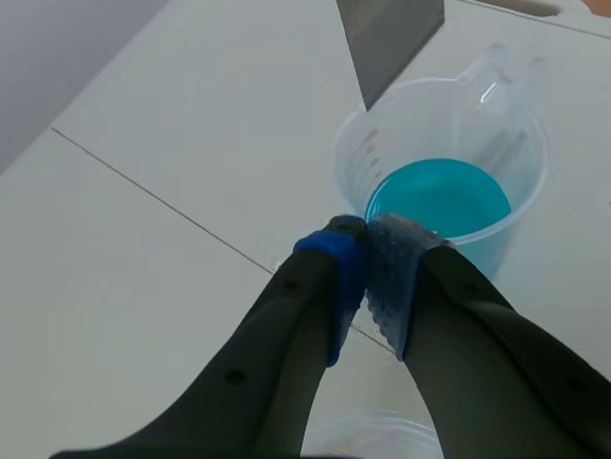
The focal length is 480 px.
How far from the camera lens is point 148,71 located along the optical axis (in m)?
0.426

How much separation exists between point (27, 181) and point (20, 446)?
8.32 inches

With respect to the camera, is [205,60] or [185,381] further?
[205,60]

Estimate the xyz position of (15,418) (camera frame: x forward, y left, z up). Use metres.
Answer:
(0.307, 0.182, -0.118)

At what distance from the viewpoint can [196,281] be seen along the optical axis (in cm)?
31.5

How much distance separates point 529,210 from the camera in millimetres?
273

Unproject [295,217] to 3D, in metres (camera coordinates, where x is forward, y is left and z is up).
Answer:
(0.316, 0.006, 0.008)

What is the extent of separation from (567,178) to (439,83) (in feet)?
0.351

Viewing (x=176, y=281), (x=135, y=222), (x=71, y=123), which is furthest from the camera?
(x=71, y=123)

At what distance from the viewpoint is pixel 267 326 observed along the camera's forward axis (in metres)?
0.074

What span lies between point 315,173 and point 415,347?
239 millimetres

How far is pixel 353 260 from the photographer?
0.103 meters

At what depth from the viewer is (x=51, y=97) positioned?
0.542 meters

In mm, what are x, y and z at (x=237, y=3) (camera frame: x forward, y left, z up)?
(435, 62, 207)

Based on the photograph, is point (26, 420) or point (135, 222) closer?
point (26, 420)

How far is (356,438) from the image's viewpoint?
246 mm

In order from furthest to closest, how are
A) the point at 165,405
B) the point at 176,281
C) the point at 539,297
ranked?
the point at 176,281, the point at 165,405, the point at 539,297

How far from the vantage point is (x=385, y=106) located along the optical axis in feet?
0.796

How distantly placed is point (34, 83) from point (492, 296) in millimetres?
574

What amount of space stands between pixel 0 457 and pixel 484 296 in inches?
13.00

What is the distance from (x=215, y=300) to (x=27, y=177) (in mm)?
222

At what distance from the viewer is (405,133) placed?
258mm

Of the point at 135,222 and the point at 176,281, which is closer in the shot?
the point at 176,281
